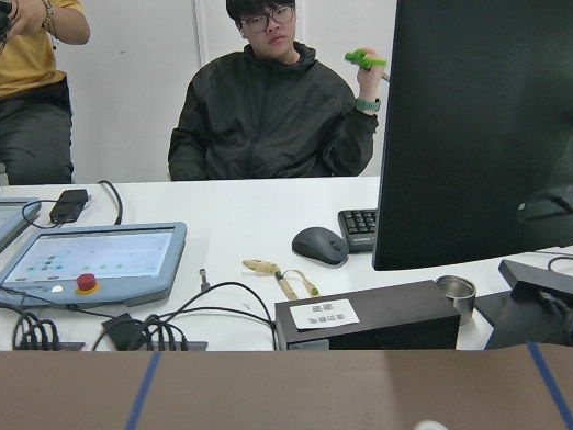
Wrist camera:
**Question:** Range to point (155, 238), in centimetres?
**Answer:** In camera coordinates, point (155, 238) has a depth of 91.9 centimetres.

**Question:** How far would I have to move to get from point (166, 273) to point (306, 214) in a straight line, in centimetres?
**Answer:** The vector from point (166, 273) to point (306, 214) has a length of 34.1 centimetres.

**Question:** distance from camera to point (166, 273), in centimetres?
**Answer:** Point (166, 273) sits 81.5 centimetres from the camera.

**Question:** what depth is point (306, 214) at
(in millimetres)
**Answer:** The camera is separated from point (306, 214) by 1042 millimetres.

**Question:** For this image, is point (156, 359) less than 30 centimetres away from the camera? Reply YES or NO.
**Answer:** NO

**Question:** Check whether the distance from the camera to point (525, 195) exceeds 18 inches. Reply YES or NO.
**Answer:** YES

